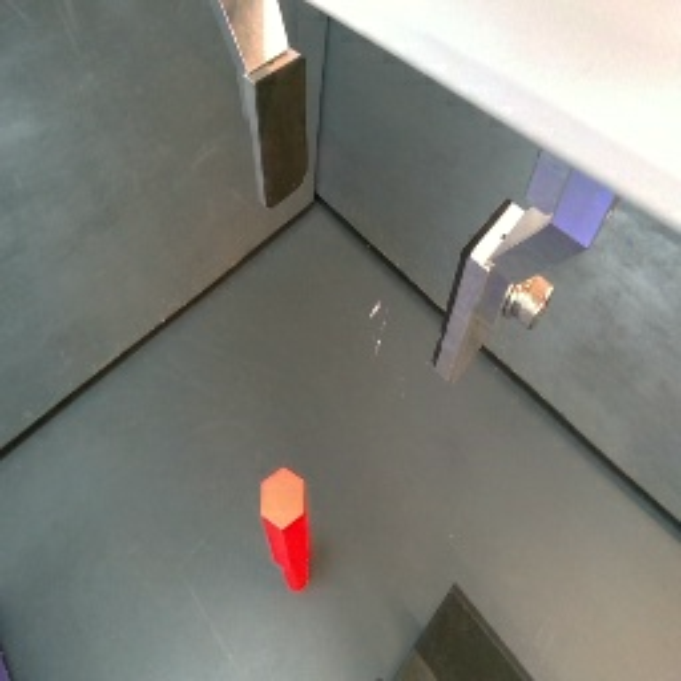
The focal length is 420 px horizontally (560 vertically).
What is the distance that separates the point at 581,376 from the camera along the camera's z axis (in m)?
0.315

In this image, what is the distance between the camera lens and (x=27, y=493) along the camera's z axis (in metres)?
0.296

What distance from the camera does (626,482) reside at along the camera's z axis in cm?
30.5

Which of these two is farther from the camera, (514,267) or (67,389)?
(67,389)

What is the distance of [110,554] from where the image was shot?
27.7cm

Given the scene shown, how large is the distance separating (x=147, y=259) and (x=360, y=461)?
21.8cm

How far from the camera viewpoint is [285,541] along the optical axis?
196 mm

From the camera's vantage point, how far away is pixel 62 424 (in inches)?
12.68

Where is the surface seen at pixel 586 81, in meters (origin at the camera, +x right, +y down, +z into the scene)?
(0.039, -0.030, 0.063)

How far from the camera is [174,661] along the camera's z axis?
9.81 inches

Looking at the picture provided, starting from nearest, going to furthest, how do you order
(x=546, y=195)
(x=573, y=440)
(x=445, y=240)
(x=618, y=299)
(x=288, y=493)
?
1. (x=546, y=195)
2. (x=288, y=493)
3. (x=618, y=299)
4. (x=573, y=440)
5. (x=445, y=240)

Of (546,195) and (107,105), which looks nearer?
(546,195)

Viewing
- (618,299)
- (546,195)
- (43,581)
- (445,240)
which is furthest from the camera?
(445,240)

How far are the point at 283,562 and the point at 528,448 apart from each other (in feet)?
0.659

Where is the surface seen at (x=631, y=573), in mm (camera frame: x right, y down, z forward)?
(200, 115, 276)

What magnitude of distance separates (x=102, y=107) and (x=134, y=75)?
0.034 metres

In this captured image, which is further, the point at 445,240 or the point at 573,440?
the point at 445,240

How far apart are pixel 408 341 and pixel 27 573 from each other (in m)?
0.304

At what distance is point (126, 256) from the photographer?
343mm

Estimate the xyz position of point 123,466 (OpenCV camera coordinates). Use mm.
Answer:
(-154, 69, 306)

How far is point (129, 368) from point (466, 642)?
0.292 meters

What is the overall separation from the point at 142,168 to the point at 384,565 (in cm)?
30.2

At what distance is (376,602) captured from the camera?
0.266 metres
